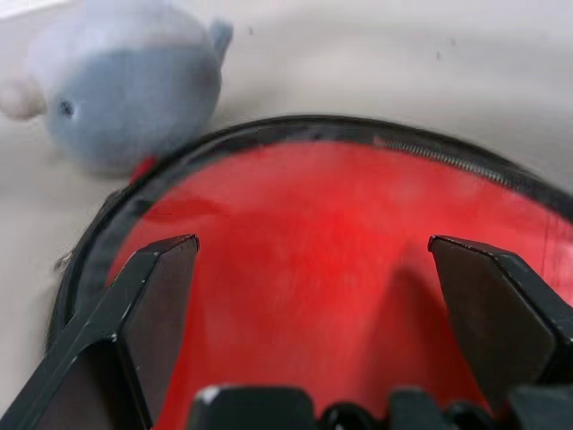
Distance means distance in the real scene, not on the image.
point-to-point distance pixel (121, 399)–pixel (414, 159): 13.4cm
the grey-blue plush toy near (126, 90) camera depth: 14.6cm
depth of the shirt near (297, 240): Not in this picture
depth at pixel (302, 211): 13.1cm
